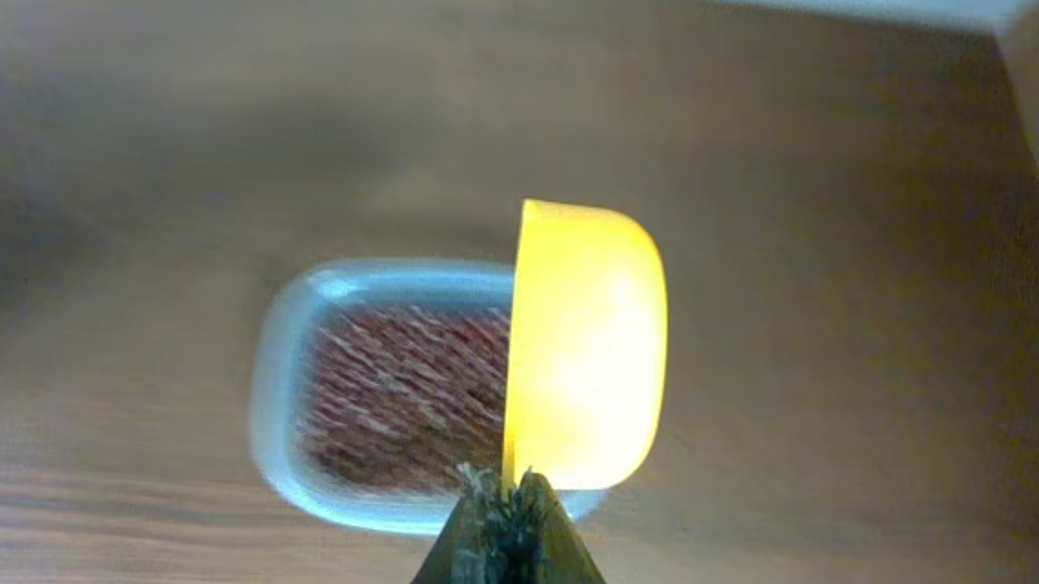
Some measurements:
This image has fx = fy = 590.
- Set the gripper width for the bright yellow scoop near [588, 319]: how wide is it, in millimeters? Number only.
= 30
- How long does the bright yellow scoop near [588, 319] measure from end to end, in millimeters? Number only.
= 56
